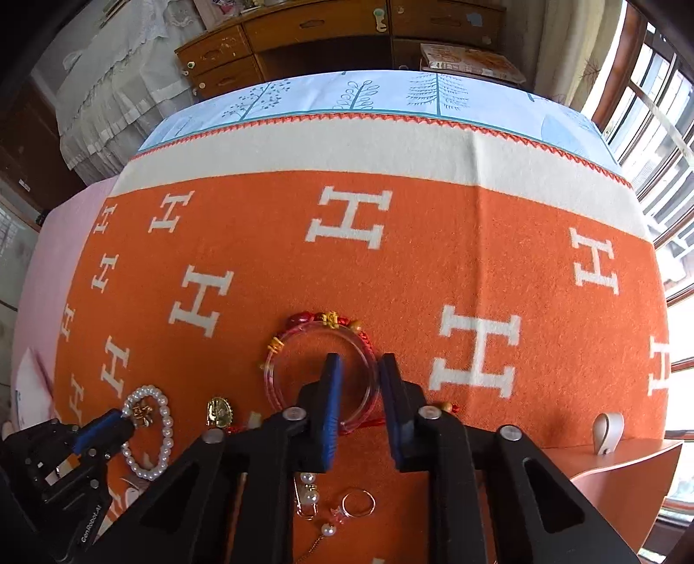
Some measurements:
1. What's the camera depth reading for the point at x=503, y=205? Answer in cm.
14.9
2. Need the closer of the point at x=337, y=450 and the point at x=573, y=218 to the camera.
point at x=337, y=450
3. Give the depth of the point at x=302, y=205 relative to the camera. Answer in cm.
16.7
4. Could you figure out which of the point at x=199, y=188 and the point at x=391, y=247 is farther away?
point at x=199, y=188
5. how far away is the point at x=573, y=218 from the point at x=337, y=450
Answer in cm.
21.7
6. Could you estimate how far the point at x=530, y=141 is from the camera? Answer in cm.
16.6
